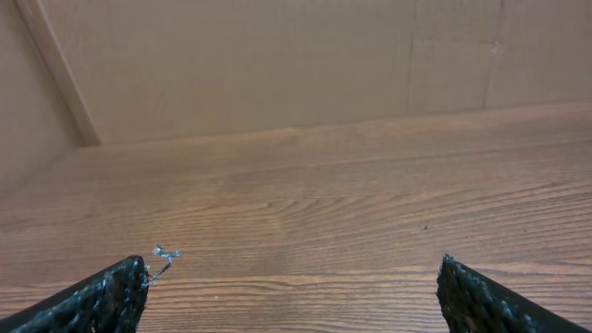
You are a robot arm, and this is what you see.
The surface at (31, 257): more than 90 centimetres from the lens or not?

No

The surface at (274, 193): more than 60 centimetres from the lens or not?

No

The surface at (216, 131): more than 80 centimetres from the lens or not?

No

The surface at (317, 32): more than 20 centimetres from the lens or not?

Yes

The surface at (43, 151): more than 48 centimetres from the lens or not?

Yes

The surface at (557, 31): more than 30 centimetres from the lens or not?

Yes

